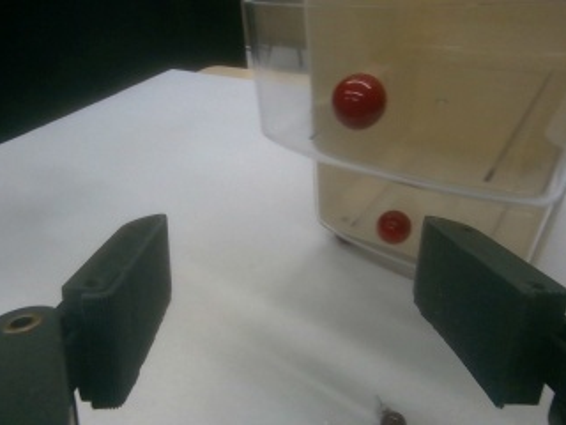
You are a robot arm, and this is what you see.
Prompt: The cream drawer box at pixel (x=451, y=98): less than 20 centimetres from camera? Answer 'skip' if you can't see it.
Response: yes

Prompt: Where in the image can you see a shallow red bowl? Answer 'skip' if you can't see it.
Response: skip

